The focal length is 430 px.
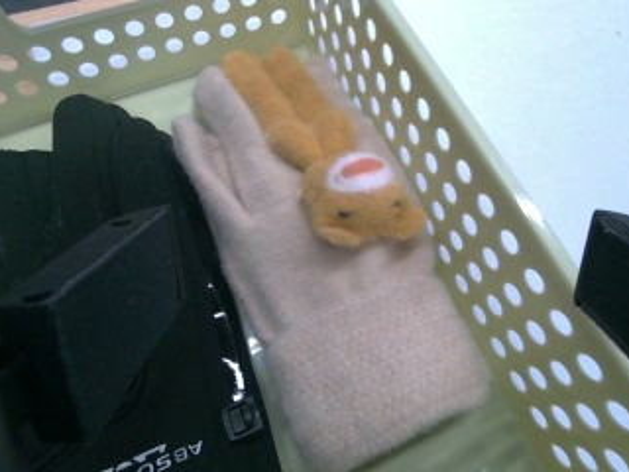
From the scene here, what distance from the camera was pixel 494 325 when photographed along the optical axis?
0.541 feet

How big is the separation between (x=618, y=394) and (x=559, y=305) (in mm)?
29

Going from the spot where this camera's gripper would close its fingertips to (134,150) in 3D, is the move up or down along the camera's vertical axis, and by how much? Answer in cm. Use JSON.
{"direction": "up", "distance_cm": 4.1}

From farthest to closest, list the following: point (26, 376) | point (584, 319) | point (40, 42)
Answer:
point (40, 42) → point (584, 319) → point (26, 376)

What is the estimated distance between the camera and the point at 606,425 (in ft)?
0.409

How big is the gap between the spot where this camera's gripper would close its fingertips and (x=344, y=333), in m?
0.057

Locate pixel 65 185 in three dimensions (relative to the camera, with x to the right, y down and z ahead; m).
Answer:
(-0.103, -0.021, 0.187)

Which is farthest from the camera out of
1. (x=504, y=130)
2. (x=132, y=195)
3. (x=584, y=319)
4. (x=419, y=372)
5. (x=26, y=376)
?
(x=504, y=130)

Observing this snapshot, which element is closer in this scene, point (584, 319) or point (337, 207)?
point (584, 319)

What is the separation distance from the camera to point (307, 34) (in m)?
0.256

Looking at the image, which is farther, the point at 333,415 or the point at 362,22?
the point at 362,22

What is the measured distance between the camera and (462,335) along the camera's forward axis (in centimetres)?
15.5

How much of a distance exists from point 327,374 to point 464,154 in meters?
0.093

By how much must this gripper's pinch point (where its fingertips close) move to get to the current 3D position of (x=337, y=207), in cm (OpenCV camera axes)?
(-1.1, -1.2, 4.5)

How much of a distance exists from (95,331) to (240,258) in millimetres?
108

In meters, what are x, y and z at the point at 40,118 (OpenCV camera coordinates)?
(-0.146, -0.063, 0.240)

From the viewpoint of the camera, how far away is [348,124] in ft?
0.628

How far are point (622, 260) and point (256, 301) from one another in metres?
0.128

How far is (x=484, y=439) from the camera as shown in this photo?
0.174 meters

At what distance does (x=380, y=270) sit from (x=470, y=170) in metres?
0.050

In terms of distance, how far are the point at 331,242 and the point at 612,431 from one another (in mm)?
112

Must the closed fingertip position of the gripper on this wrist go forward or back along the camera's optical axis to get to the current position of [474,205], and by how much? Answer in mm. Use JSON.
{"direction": "forward", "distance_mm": 42}

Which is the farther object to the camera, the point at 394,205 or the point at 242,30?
the point at 242,30

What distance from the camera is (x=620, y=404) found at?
11.7 cm

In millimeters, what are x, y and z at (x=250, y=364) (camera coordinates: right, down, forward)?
(-26, 53, 178)

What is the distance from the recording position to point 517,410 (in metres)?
0.170

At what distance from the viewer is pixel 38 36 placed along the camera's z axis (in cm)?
21.1
